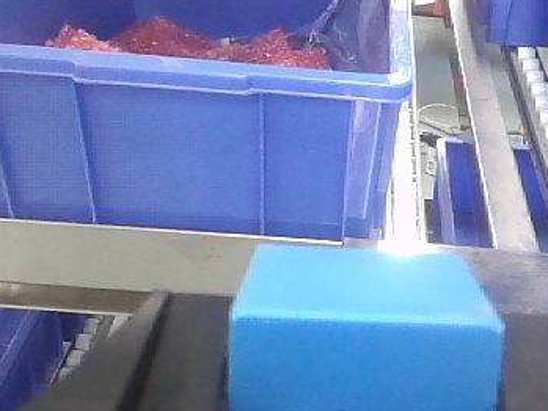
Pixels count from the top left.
Could you estimate how far point (99, 21) is from the camera?

about 869 millimetres

How far off is point (234, 138) from whoever took this picture?

about 588 millimetres

Give me the depth of point (142, 236).

about 641 millimetres

What distance separates point (99, 21) from point (234, 138)?

about 356 millimetres

